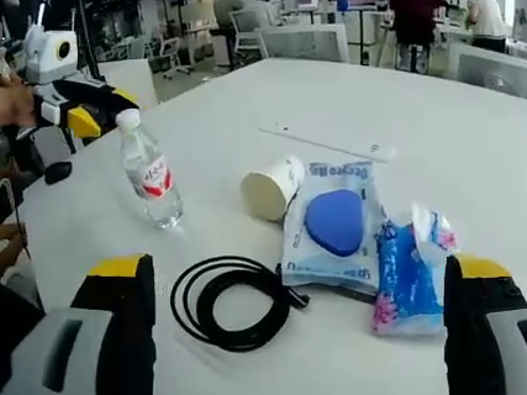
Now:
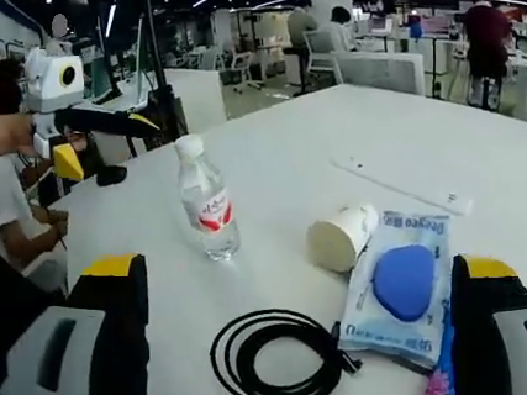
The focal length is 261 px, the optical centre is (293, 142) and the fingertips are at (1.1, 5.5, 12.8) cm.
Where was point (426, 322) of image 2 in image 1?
[361, 254]
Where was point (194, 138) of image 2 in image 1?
[132, 110]
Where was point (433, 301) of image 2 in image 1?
[366, 236]
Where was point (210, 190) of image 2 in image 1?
[150, 158]
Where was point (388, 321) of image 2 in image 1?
[325, 257]
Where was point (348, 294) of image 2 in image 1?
[284, 237]
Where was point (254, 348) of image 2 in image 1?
[211, 298]
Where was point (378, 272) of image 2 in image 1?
[309, 215]
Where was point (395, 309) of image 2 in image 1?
[331, 246]
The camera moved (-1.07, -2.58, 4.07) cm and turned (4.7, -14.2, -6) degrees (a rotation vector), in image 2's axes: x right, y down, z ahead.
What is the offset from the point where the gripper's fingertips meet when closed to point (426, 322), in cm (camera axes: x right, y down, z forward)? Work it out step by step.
Match in image 1: (361, 254)
Lens distortion: too large to triangulate
Estimated depth ~ 19.9 cm
Right of the camera ~ 13.9 cm
Down from the camera ~ 18.9 cm
Offset = (right, down, depth) - fingertips = (13.9, 18.9, 19.9) - (1.1, 5.5, 12.8) = (12.8, 13.4, 7.1) cm
If I closed now, would that point be between the fingertips? no
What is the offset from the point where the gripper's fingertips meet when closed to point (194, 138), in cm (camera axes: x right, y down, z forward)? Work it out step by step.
Match in image 1: (132, 110)
Lens distortion: too large to triangulate
Estimated depth ~ 27.4 cm
Right of the camera ~ -10.9 cm
Down from the camera ~ -0.5 cm
Offset = (right, down, depth) - fingertips = (-10.9, -0.5, 27.4) - (1.1, 5.5, 12.8) = (-12.0, -6.0, 14.6) cm
If I closed now, would that point be between the fingertips? no
